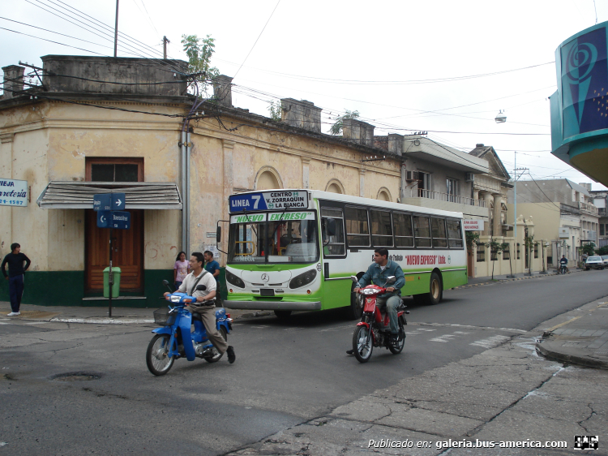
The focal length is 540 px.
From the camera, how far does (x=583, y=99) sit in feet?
29.1

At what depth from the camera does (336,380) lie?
7.14m

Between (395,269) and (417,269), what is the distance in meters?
8.31

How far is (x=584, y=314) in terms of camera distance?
15.2 m

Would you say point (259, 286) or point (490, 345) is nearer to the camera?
point (490, 345)

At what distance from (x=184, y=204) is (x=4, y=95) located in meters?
6.96

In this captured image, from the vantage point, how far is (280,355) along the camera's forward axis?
29.0 feet

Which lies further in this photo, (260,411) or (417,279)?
(417,279)

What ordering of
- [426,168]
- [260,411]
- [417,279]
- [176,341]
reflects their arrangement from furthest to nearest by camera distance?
1. [426,168]
2. [417,279]
3. [176,341]
4. [260,411]

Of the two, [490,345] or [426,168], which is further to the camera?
[426,168]

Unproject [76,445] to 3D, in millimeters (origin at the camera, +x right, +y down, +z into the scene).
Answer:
(-1919, 1836, 4578)

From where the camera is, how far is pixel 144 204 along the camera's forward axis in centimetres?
1562

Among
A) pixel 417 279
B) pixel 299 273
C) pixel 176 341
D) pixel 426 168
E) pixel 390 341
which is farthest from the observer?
pixel 426 168

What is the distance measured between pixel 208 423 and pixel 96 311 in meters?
11.1

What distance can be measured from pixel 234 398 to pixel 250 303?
21.0ft

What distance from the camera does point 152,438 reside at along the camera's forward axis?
478 centimetres

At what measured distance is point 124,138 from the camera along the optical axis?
1656cm

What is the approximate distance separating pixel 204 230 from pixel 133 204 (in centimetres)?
292

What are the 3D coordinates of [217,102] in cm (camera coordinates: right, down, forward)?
(-291, -422, 1827)

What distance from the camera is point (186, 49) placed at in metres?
35.4

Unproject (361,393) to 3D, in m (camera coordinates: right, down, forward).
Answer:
(0.70, 2.00, 6.53)

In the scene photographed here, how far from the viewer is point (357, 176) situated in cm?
2598

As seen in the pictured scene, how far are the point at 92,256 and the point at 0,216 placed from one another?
360 centimetres
